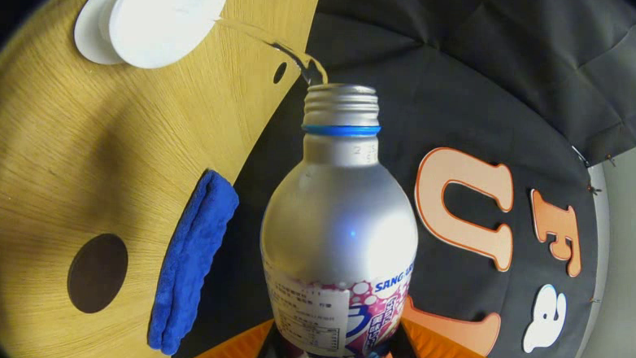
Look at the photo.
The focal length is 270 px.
Which lies at a shorter distance from the camera: pixel (x=471, y=56) or the bottle at pixel (x=338, y=232)? the bottle at pixel (x=338, y=232)
Which lies at a shorter distance from the camera: pixel (x=328, y=24) or pixel (x=116, y=221)? pixel (x=116, y=221)
Which lies at a shorter distance from the camera: pixel (x=431, y=59) or pixel (x=191, y=137)? pixel (x=191, y=137)
Which lies at a shorter distance from the camera: pixel (x=551, y=292) or pixel (x=291, y=211)? pixel (x=291, y=211)
How far off is the bottle at pixel (x=338, y=232) from pixel (x=471, y=56)? about 78.9 cm
